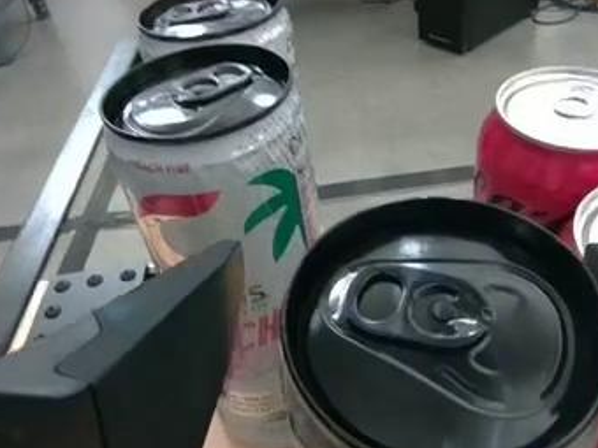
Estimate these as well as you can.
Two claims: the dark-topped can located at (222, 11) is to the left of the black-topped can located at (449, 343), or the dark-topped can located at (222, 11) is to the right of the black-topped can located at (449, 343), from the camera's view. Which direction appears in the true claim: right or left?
left
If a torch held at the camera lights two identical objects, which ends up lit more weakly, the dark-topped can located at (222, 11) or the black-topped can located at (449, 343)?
the dark-topped can
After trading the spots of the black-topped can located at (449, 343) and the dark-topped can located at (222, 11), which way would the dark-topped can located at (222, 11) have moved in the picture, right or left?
right
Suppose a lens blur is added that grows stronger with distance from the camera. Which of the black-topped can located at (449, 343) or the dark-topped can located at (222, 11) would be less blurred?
the black-topped can
